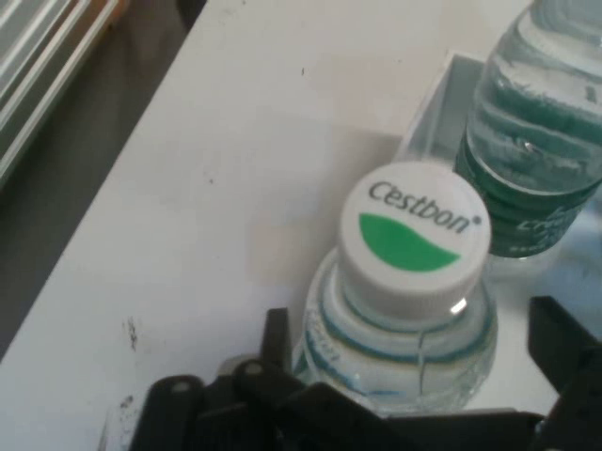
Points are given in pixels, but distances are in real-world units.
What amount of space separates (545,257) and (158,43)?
652mm

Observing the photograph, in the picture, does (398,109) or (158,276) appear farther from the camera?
(398,109)

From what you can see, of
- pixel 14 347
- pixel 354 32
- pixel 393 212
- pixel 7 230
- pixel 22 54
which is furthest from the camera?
pixel 7 230

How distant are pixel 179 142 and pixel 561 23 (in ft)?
0.797

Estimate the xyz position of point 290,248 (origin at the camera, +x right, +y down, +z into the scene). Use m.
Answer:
(-0.007, 0.014, 0.325)

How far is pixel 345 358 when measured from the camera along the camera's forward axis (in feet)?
0.515

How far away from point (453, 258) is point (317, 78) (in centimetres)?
28.9

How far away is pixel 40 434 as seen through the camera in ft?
0.944

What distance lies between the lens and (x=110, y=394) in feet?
0.966

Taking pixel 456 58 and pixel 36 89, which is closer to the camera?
pixel 456 58

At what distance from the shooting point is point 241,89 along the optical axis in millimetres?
384

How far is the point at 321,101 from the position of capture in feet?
1.228

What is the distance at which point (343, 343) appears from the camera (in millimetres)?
154

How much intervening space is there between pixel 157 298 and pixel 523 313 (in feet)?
0.644

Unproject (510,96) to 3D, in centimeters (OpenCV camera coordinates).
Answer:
(7.6, -4.7, 20.8)

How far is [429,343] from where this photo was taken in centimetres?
14.4

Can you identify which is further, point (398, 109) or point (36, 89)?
point (36, 89)

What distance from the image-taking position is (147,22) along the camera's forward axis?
0.766 m

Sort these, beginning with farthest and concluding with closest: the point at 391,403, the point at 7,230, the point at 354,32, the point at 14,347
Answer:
1. the point at 7,230
2. the point at 354,32
3. the point at 14,347
4. the point at 391,403

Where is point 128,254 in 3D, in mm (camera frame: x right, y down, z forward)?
(-100, 17, 331)

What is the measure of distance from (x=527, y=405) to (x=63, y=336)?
0.242 metres

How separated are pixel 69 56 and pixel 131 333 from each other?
31.7 centimetres

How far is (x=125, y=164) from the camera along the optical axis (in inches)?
14.22
